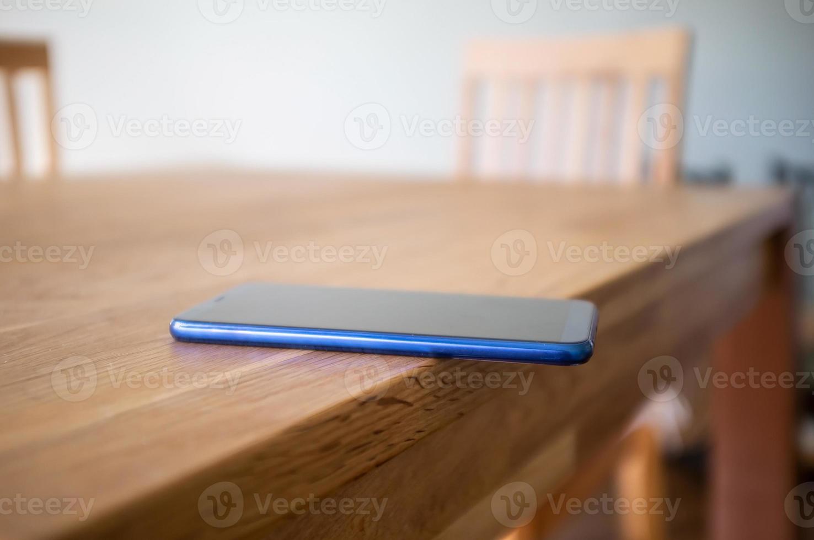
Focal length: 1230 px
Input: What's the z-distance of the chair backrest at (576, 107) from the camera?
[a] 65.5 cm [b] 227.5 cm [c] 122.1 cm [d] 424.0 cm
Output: b
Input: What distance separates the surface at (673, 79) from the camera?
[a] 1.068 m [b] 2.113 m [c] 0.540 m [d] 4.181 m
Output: b
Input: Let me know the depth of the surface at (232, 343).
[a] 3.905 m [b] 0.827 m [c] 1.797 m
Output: b
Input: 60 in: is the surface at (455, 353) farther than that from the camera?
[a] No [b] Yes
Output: a
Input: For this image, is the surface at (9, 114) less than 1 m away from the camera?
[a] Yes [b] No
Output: b
